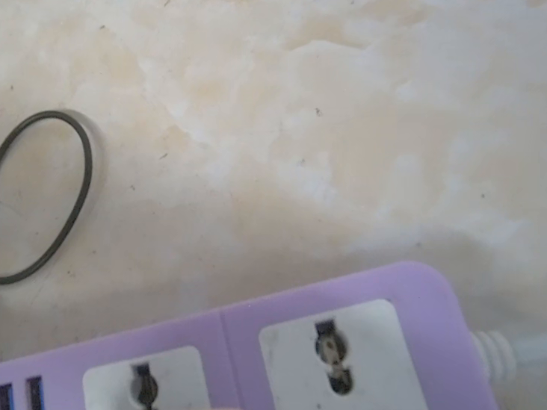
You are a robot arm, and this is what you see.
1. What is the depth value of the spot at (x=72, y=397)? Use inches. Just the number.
4.7
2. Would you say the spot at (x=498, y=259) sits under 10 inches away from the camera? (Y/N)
Y.
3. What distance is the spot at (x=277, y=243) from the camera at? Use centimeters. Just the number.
16.6
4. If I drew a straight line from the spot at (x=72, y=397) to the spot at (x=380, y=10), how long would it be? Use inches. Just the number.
6.1
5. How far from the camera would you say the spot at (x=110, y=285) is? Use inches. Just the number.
6.4
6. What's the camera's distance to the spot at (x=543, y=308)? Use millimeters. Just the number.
161
